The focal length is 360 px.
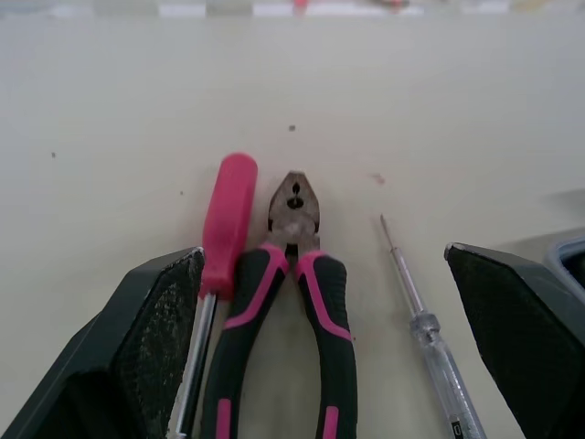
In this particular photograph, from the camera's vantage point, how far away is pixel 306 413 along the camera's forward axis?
0.441 feet

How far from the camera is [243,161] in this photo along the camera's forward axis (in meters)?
0.190

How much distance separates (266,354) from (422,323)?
2.60 inches

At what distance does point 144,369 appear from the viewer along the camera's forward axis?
0.209ft

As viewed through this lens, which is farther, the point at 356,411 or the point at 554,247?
the point at 554,247

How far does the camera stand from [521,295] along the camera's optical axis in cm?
7.0

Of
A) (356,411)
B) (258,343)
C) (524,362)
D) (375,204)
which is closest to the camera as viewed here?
(524,362)

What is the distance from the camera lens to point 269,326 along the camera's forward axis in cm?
15.8

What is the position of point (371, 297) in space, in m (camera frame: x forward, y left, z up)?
(0.163, -0.035, -0.035)

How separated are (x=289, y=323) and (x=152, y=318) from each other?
100mm

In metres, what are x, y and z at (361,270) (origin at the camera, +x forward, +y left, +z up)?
(0.174, -0.032, -0.024)

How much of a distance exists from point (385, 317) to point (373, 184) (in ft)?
0.302

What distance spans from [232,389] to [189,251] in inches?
2.15

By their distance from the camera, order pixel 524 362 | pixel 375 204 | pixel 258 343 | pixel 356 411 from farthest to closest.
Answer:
pixel 375 204, pixel 258 343, pixel 356 411, pixel 524 362

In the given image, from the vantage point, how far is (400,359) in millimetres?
143

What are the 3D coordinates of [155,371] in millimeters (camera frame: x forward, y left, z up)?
(68, 27, -29)

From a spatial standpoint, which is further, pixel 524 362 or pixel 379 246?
pixel 379 246

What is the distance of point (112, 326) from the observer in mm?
61

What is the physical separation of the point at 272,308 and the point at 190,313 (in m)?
0.079

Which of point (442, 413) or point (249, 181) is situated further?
point (249, 181)

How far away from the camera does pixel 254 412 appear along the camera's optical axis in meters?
0.134

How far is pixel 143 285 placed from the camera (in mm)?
70
